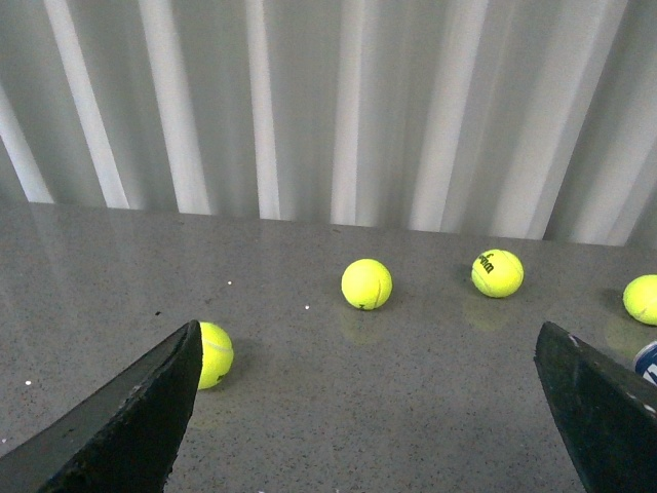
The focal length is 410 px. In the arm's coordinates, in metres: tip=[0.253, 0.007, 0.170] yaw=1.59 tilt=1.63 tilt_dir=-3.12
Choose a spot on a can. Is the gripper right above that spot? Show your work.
Can: pixel (644, 364)
Going straight down, the gripper lands: below the image
Error right in the image ≈ 0.286 m
Error up in the image ≈ 0.205 m
Image right, in the arm's axes = (cos(yaw), sin(yaw)) = (cos(1.59), sin(1.59)) = (-0.019, 1.000)
Image up, in the arm's axes = (-sin(yaw), cos(yaw)) = (-1.000, -0.019)
Move = error right * image right + error up * image up = 0.286 * (-0.019, 1.000) + 0.205 * (-1.000, -0.019) = (-0.210, 0.282) m
New position = tip + move = (0.253, 0.007) + (-0.210, 0.282) = (0.043, 0.289) m
Distance to move = sqrt((-0.210)^2 + 0.282^2) = 0.352 m
Lined up (within 0.02 m)? 0.352 >= 0.02, so no
